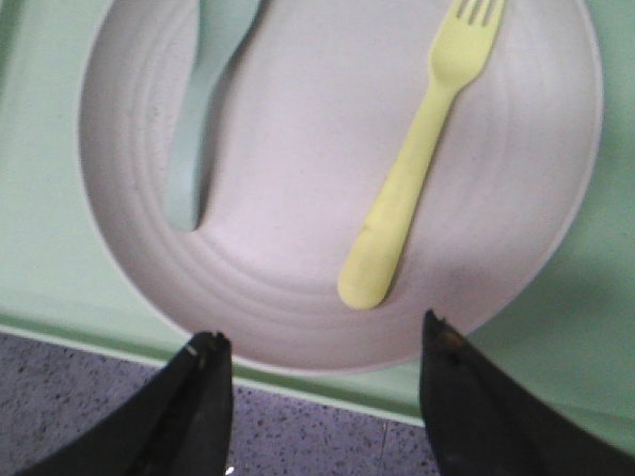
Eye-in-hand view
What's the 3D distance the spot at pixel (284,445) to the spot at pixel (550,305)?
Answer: 13.4 cm
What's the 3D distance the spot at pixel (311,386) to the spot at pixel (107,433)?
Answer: 17.2 cm
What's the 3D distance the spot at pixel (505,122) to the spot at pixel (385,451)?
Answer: 15.8 cm
